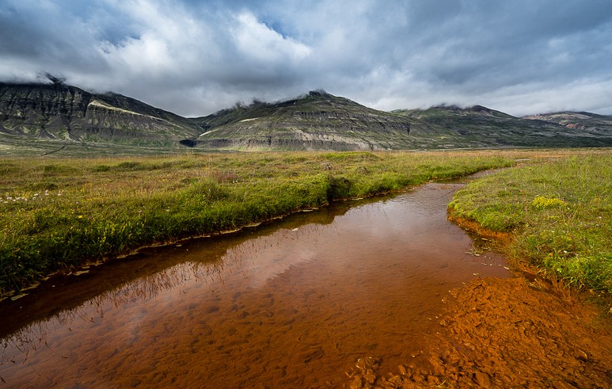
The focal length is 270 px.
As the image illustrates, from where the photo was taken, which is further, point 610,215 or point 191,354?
point 610,215

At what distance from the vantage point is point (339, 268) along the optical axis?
30.7 feet

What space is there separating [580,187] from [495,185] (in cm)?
437

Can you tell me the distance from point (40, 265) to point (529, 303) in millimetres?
14497

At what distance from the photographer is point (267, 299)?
7635mm

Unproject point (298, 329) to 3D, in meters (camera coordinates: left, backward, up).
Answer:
(0.16, -6.29, -3.17)

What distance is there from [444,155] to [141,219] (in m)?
58.6

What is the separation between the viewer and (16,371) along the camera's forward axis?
5483mm

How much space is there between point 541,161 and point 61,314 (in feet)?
171

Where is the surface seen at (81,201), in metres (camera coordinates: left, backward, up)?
(10.67, -12.94, -0.35)

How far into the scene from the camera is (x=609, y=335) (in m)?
5.27

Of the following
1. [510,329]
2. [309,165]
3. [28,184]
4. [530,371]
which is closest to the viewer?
[530,371]

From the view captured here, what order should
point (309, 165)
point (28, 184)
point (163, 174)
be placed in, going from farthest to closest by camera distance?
1. point (309, 165)
2. point (163, 174)
3. point (28, 184)

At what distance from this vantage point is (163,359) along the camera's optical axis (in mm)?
5604

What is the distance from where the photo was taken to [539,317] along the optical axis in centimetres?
595

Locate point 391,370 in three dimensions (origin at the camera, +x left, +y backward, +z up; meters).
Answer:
(-1.58, -4.94, -3.25)

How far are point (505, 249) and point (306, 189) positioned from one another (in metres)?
12.5

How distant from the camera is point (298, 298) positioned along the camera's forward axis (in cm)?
759

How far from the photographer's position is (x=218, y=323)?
6.64 m

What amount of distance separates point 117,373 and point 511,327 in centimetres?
809

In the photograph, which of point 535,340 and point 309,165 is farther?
point 309,165

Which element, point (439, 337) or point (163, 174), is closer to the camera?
point (439, 337)

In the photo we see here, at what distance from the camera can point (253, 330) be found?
636 centimetres
